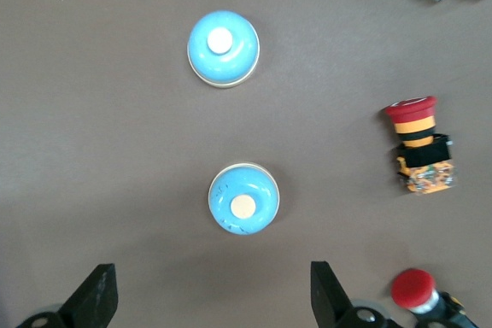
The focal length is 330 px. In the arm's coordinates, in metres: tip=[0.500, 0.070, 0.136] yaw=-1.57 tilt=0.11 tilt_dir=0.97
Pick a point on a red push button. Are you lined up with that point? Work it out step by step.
Red push button: at (412, 287)
Going straight down, the gripper lands at: (232, 214)
Gap right in the picture: about 0.152 m
Gap up in the picture: about -0.068 m
Picture right, in the arm's axes = (cos(yaw), sin(yaw)) = (cos(-1.57), sin(-1.57)) = (0.001, -1.000)
Picture up, in the arm's axes = (-sin(yaw), cos(yaw)) = (1.000, 0.001)
Move = gap right * picture right + gap up * picture up = 0.152 * (0.001, -1.000) + (-0.068) * (1.000, 0.001) = (-0.068, -0.152) m
New position = tip + move = (0.500, 0.070) + (-0.068, -0.152) = (0.432, -0.082) m
Distance to move = sqrt((-0.068)^2 + (-0.152)^2) = 0.167 m
Lined up (within 0.02 m)? 0.167 >= 0.02, so no
